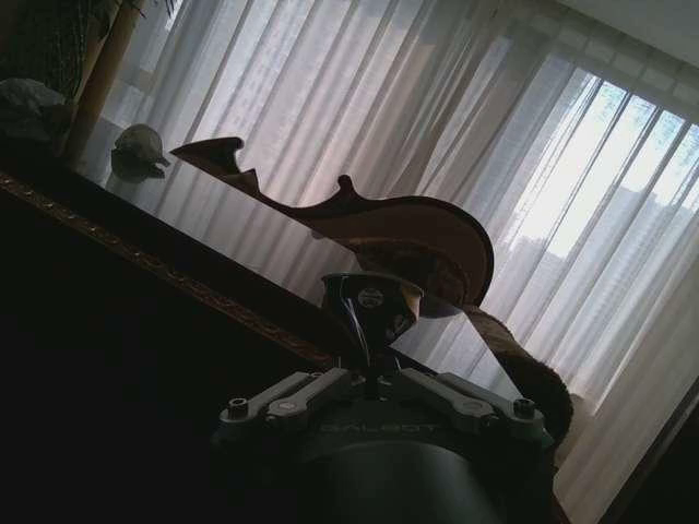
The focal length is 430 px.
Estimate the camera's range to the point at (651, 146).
2404 millimetres
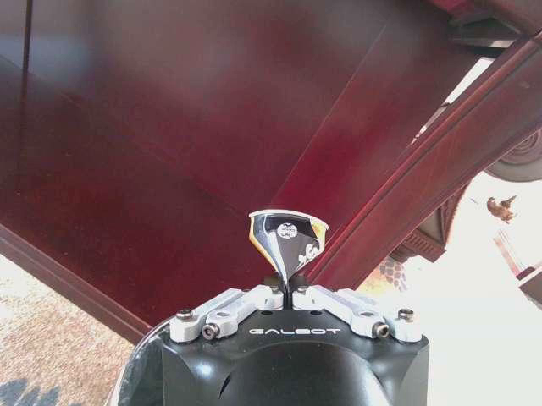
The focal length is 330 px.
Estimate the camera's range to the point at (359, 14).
643 millimetres
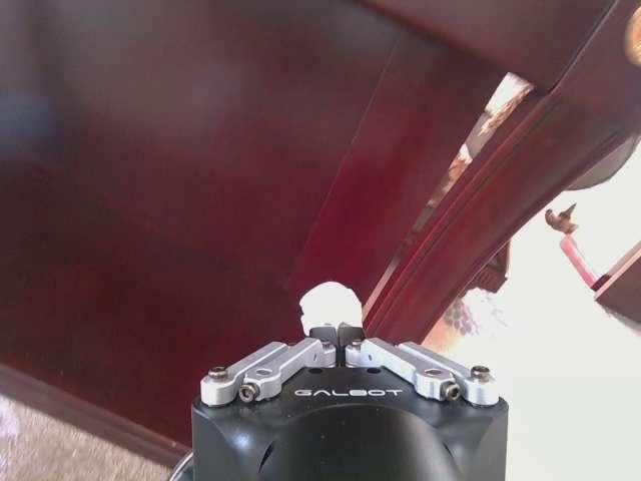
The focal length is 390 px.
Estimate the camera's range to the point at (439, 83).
661 millimetres
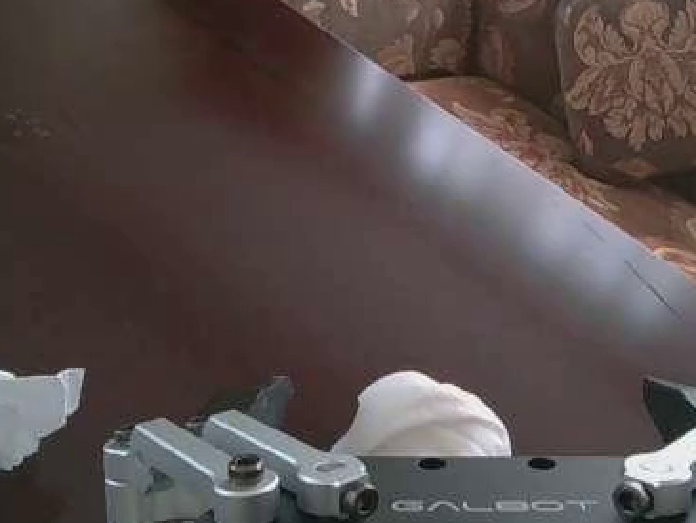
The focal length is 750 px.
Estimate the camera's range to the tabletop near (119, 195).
307 millimetres
